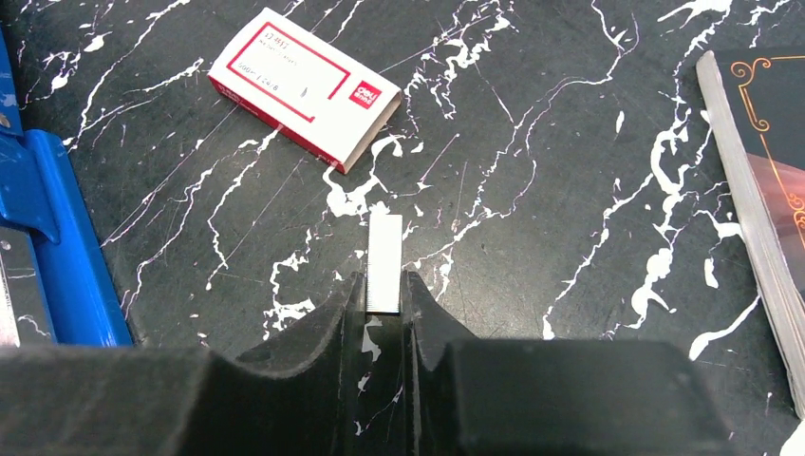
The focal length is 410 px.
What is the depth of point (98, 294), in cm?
14.4
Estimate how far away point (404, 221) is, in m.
0.160
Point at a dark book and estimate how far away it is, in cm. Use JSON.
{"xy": [750, 78], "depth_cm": 16.6}
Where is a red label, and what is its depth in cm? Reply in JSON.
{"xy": [365, 95], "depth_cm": 16.1}
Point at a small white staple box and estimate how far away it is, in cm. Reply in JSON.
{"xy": [311, 92], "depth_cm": 16.1}
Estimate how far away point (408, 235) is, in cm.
15.9
